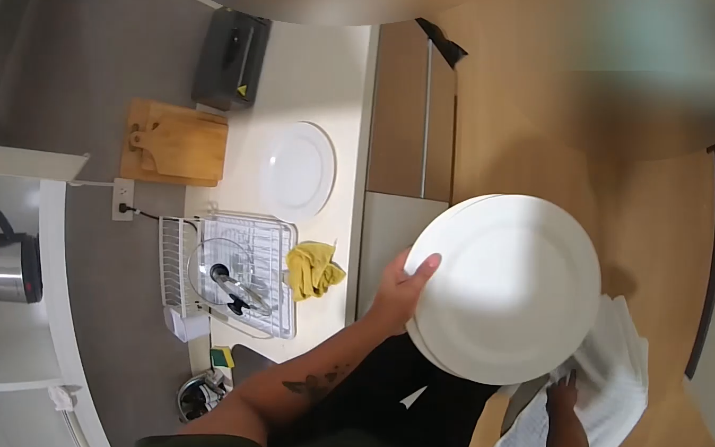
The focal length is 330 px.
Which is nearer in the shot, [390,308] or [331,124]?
[390,308]

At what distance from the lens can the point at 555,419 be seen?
0.459 m

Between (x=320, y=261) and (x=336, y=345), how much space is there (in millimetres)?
377

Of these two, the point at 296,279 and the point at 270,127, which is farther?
the point at 270,127

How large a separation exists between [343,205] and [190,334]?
23.19 inches

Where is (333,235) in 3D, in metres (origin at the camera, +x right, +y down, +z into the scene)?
(-0.055, 0.028, 0.742)

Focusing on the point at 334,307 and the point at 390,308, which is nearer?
the point at 390,308

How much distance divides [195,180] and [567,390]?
114.7cm

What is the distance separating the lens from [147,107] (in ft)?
2.482

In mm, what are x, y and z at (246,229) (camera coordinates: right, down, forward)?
(-323, 20, 909)

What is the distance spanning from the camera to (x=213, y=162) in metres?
0.930

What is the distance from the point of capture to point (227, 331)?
3.235 ft

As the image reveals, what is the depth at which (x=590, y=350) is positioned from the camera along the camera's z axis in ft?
1.805

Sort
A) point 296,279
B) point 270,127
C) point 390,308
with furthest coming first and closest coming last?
point 270,127
point 296,279
point 390,308

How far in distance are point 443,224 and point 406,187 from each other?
0.617 meters

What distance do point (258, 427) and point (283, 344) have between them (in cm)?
59.5

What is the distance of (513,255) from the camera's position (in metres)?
0.367

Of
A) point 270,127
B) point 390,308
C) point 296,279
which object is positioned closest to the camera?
point 390,308

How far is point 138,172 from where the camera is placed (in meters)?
0.782

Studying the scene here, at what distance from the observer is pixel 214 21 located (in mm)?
789

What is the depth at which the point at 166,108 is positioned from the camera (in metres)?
0.787

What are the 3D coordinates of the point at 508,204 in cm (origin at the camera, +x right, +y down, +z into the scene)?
(18.7, -2.2, 37.4)

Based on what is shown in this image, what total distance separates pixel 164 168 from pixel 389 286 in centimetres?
78.3
